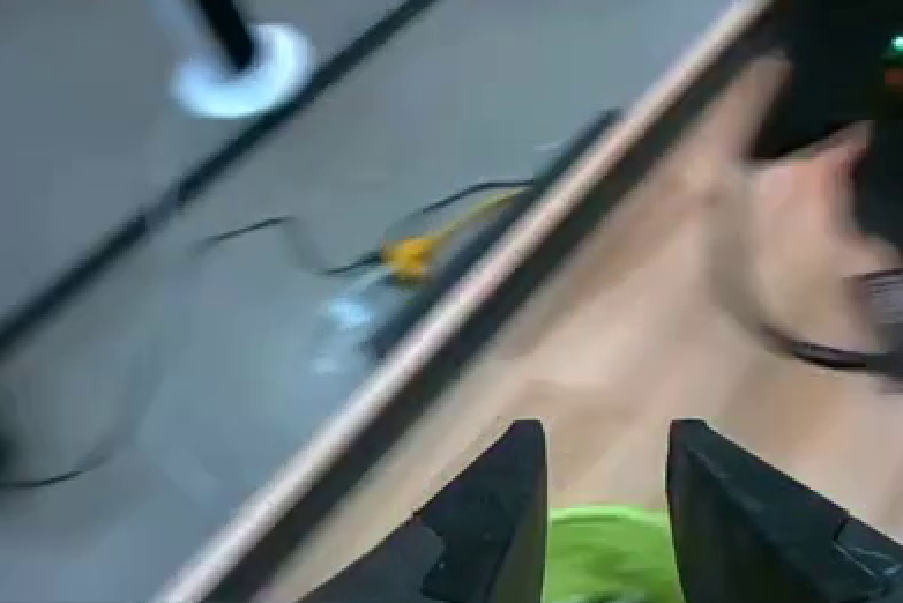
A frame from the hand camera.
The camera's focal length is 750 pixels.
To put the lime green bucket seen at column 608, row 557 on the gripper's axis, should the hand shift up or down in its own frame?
Down

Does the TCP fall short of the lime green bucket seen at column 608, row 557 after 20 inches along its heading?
No

